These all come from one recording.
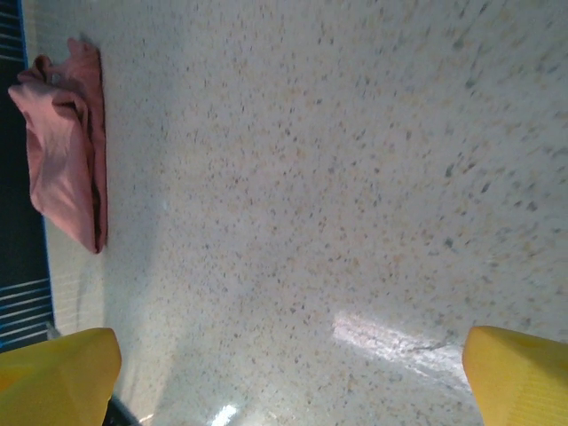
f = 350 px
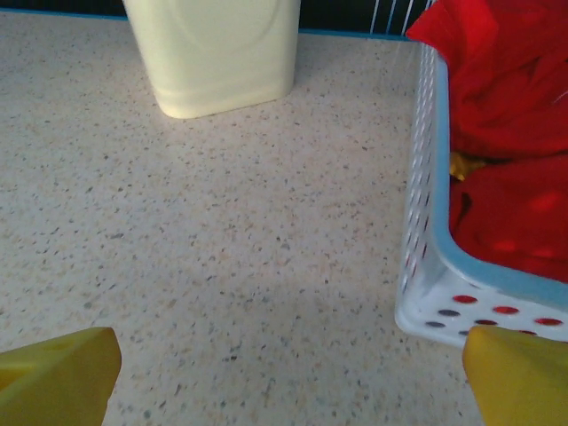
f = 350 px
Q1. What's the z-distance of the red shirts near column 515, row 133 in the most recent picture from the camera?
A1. 167 mm.

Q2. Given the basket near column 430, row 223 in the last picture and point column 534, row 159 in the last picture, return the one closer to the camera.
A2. The basket near column 430, row 223 in the last picture.

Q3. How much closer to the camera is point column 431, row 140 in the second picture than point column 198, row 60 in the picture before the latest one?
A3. 105 mm.

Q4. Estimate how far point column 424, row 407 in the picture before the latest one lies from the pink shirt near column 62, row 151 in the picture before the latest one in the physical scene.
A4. 464 mm.

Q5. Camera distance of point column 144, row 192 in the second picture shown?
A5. 229 mm.

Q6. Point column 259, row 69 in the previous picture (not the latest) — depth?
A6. 221 mm.

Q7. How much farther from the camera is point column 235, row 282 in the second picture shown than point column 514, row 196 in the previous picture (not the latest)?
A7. 55 mm.

